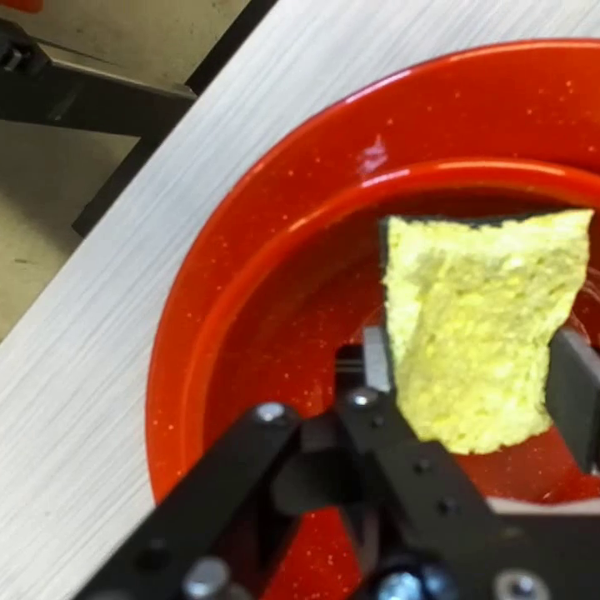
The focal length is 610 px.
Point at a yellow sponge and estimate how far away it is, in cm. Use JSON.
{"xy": [482, 280], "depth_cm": 15.3}
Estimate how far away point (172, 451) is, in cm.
19.7
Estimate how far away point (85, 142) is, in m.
1.194
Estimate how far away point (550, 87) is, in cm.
15.6
